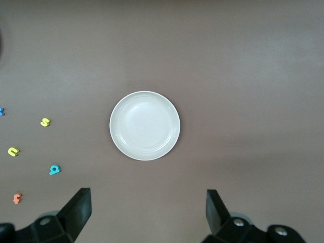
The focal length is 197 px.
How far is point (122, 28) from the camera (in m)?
0.546
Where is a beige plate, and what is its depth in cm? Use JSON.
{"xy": [144, 125], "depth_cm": 57.1}
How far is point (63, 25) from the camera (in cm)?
54.5
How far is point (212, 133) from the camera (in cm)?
58.0
